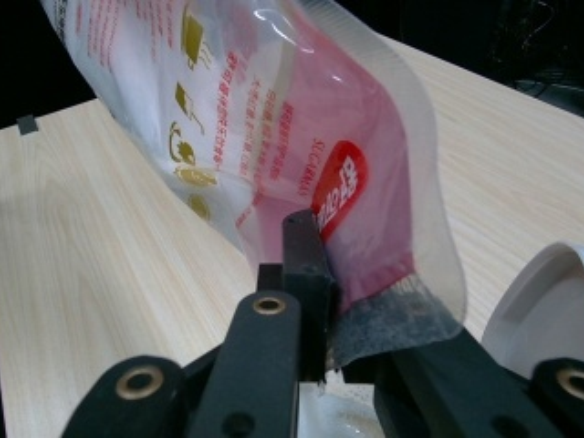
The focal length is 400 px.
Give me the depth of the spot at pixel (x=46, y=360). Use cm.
Roughly 27.3 cm
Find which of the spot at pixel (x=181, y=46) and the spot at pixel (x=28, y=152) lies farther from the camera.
The spot at pixel (x=28, y=152)
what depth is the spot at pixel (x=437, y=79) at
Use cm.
Roughly 52.3 cm
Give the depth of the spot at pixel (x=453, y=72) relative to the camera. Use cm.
Roughly 53.3 cm
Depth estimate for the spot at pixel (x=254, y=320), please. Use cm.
Roughly 6.9 cm
